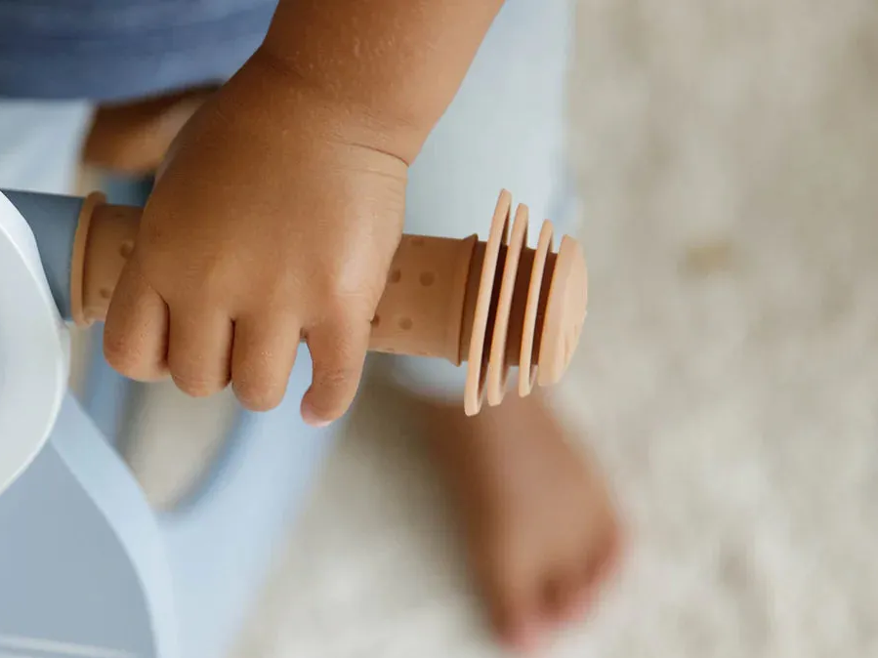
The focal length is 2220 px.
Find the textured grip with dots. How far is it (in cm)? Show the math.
Position in the image: (420, 299)
Endpoints: (71, 257), (584, 314)
Size in pixels = sqrt((584 - 71)^2 + (314 - 257)^2) = 516 px
Actual size: about 11.4 cm
Distance from the camera = focal length * actual size / size in pixels = 2220 * 11.4 / 516 = 49.0 cm
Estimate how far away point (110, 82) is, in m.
0.663
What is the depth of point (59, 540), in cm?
56.2
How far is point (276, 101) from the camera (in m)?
0.511
